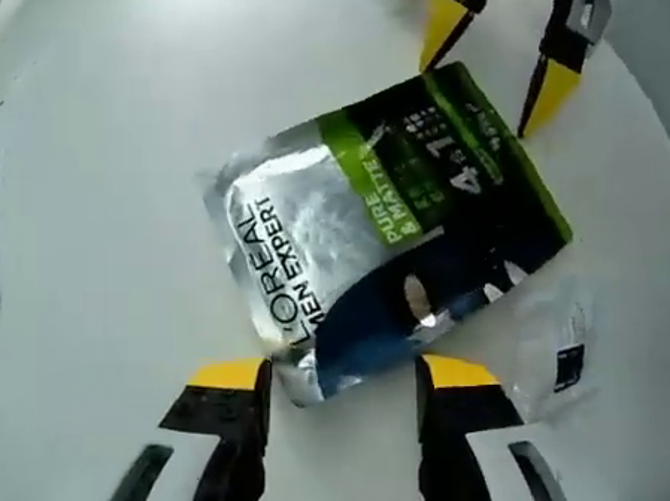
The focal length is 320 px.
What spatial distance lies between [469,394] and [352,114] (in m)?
0.132

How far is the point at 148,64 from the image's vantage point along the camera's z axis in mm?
163

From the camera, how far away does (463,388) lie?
0.084 m

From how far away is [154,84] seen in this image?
0.159 meters

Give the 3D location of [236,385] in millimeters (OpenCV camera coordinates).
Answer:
(-30, 43, 89)

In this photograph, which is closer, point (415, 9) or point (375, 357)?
point (375, 357)

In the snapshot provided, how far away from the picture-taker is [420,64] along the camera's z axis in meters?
0.151

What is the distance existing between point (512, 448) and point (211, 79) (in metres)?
0.212

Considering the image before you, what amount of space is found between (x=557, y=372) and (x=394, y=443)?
0.285 feet

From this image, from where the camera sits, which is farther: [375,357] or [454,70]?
[454,70]

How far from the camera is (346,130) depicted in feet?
0.475

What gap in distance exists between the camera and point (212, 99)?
0.504ft

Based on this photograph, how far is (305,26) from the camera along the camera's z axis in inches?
6.40

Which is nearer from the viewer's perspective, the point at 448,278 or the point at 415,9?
the point at 448,278

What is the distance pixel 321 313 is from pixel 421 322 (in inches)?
1.66

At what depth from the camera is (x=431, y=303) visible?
0.129 meters

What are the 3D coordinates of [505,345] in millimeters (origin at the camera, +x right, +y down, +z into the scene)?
(78, 46, 127)

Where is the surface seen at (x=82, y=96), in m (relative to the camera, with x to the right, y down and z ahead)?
(-0.194, -0.112, 0.162)

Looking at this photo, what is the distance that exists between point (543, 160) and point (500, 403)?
135mm

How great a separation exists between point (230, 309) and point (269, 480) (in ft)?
0.284

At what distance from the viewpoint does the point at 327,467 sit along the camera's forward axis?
119 millimetres
